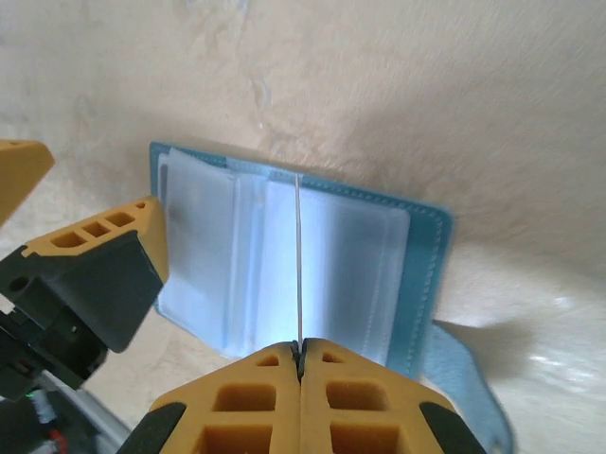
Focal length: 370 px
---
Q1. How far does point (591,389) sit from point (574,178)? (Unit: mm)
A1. About 62 millimeters.

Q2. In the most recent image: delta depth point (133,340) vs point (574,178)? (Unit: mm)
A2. About 168 millimeters.

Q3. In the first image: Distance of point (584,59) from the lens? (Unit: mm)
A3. About 93 millimeters.

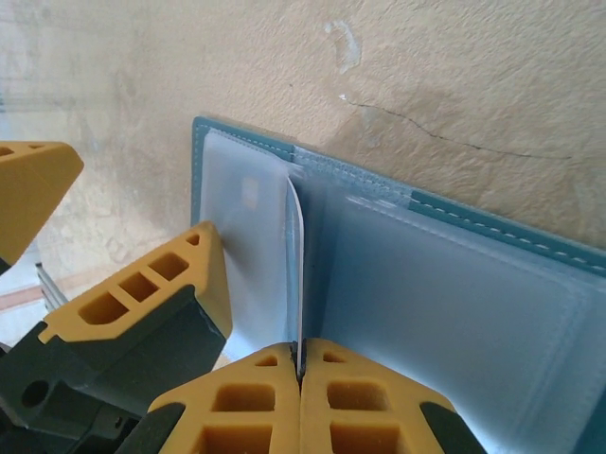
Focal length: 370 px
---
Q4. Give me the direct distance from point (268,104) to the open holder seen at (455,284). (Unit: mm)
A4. About 80 millimeters.

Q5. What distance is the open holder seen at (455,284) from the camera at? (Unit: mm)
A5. About 88 millimeters.

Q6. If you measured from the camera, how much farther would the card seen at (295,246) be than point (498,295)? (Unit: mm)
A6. About 43 millimeters.

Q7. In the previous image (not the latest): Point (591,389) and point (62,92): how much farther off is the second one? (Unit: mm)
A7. About 147 millimeters.

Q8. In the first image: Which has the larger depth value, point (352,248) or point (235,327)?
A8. Point (235,327).

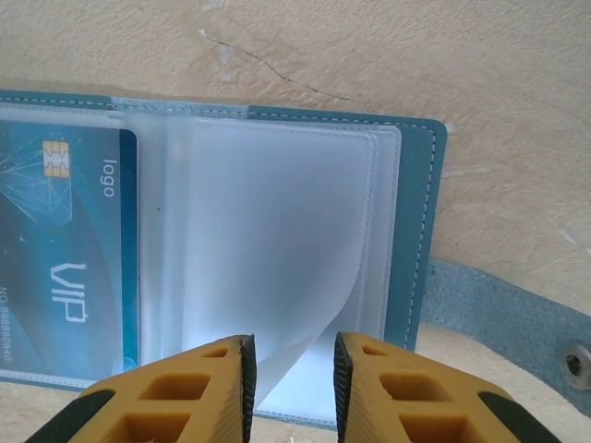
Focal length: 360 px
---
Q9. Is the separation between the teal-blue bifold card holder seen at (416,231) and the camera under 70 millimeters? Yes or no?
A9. No.

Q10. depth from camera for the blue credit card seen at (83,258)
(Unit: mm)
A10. About 117 millimeters.

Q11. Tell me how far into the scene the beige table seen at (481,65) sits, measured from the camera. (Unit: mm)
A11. About 104 millimeters.

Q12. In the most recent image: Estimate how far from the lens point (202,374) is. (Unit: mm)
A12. About 71 millimeters.

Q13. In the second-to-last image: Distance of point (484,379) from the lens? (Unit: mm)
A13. About 88 millimeters.

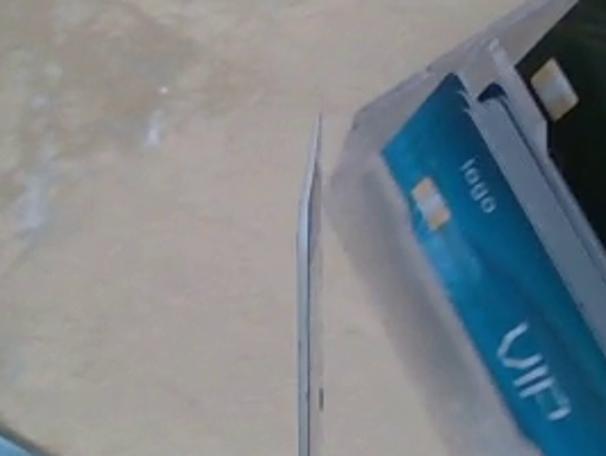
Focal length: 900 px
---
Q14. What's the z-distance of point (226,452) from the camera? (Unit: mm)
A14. About 235 millimeters.

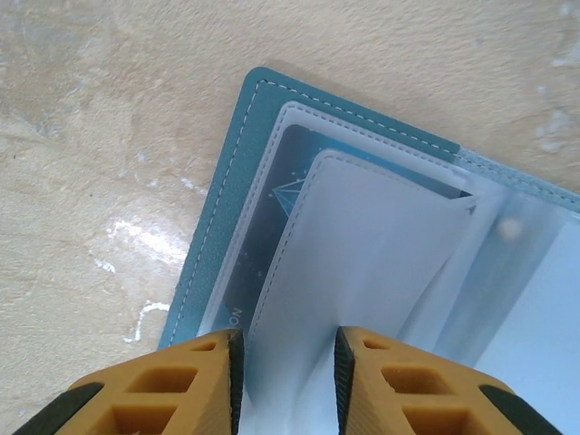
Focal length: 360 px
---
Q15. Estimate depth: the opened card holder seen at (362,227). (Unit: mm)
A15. About 85 millimeters.

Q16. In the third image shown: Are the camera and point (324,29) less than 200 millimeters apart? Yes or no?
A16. Yes.

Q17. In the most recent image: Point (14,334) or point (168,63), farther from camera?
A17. Point (14,334).

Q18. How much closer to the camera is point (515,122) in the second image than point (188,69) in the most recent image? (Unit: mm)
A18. 24 millimeters.

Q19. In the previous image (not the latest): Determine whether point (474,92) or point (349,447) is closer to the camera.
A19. Point (474,92).

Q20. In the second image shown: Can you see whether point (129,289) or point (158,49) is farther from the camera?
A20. Point (158,49).

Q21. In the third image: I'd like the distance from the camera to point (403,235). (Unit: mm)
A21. About 110 millimeters.

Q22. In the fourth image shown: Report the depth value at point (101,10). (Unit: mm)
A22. About 265 millimeters.

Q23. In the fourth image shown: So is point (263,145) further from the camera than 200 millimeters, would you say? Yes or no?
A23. Yes.

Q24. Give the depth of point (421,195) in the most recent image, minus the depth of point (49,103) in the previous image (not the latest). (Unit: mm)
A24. -180 millimeters.

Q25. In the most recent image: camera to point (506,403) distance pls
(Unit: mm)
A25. About 58 millimeters.

